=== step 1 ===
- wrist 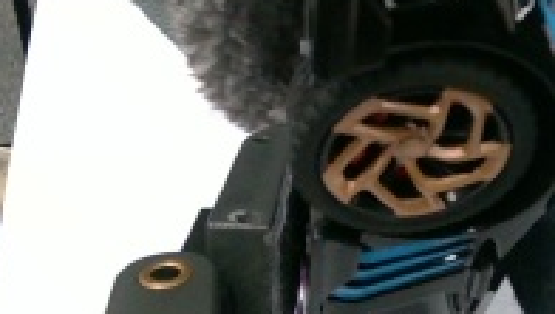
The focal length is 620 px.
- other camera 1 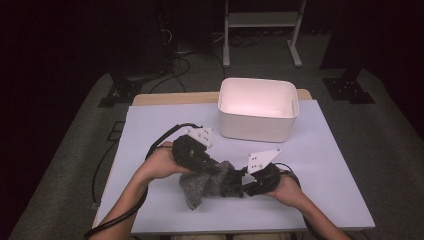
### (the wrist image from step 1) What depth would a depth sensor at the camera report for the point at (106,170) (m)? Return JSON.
{"estimate_m": 0.209}

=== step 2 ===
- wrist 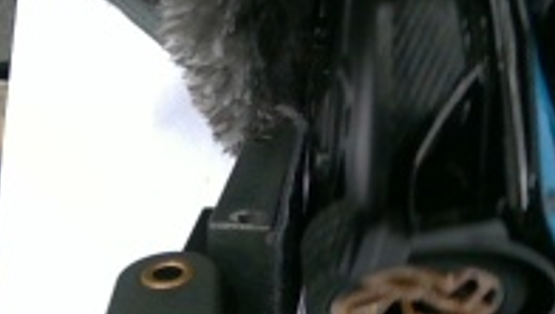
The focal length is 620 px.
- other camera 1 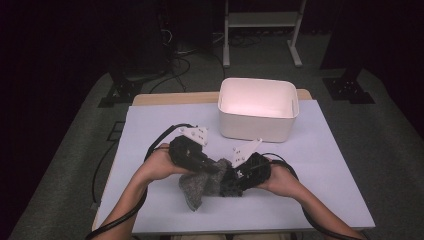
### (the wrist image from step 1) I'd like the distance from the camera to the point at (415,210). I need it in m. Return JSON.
{"estimate_m": 0.066}

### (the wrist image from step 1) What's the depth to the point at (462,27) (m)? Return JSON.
{"estimate_m": 0.054}

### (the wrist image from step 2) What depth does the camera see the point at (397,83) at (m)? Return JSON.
{"estimate_m": 0.067}

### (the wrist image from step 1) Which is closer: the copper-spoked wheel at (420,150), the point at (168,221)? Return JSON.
{"estimate": "copper-spoked wheel at (420,150)"}

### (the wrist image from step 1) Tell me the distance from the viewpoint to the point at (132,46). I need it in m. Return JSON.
{"estimate_m": 0.241}

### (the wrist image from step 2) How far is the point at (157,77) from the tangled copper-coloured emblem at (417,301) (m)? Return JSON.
{"estimate_m": 0.166}

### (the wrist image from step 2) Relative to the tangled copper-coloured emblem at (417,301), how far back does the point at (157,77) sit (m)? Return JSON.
{"estimate_m": 0.149}

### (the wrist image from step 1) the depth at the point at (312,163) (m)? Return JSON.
{"estimate_m": 0.063}

